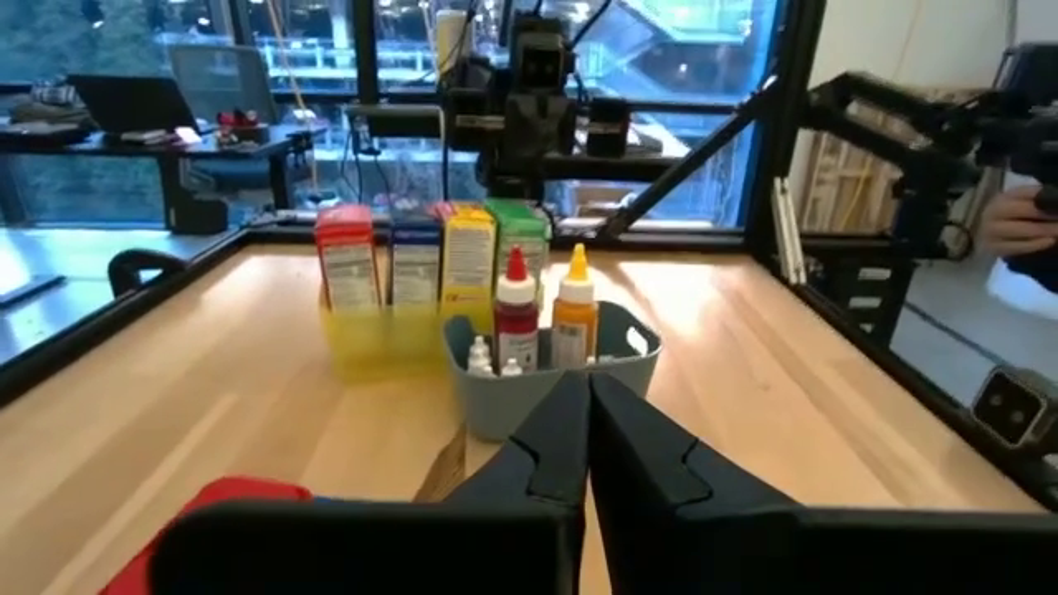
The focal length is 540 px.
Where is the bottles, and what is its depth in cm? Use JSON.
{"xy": [576, 314], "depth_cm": 39.4}
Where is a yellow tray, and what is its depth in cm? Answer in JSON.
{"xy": [379, 337], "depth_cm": 43.4}
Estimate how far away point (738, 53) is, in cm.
310.8
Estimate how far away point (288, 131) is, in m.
2.17
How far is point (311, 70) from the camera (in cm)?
326.3
